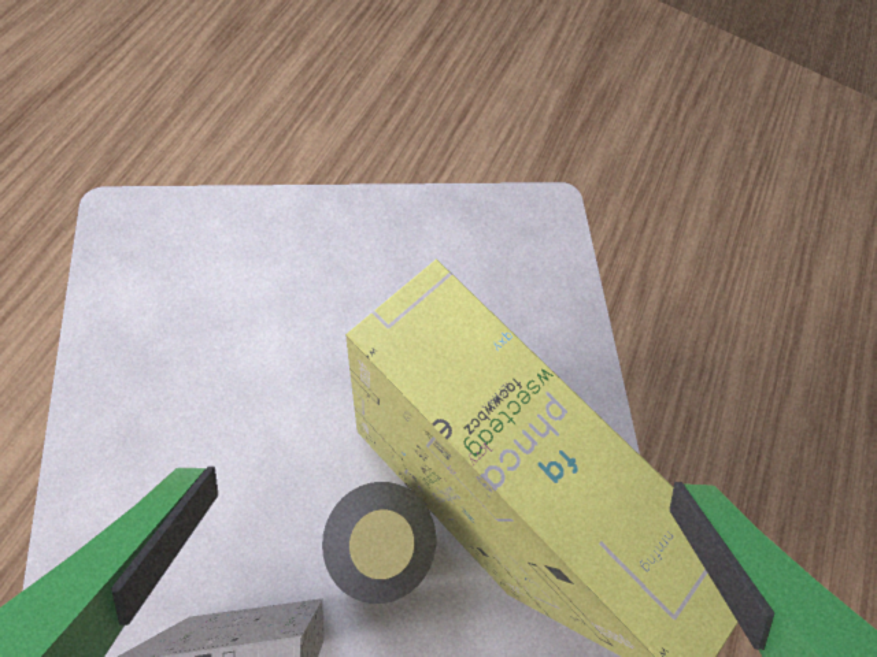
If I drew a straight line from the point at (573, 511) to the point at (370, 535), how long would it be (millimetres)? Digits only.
112
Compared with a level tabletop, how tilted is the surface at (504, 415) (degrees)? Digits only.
0
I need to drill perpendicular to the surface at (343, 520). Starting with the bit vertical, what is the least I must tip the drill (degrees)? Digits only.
56
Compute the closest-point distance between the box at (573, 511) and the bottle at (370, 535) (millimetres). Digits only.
7
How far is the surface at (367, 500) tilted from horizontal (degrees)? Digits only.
56
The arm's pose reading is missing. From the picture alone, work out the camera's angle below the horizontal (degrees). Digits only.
69
